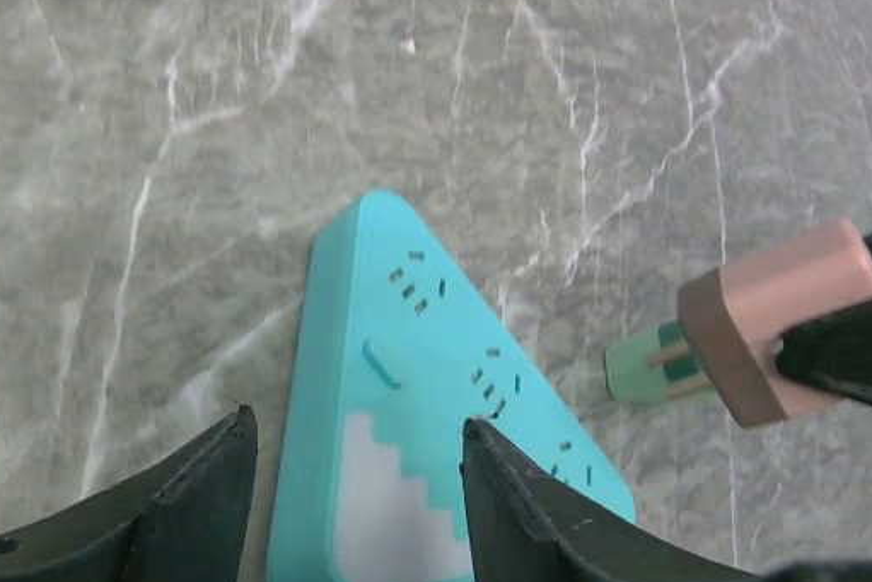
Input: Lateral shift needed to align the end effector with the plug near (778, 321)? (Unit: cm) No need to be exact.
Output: 10 centimetres right
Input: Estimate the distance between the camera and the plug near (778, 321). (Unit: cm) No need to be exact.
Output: about 16 centimetres
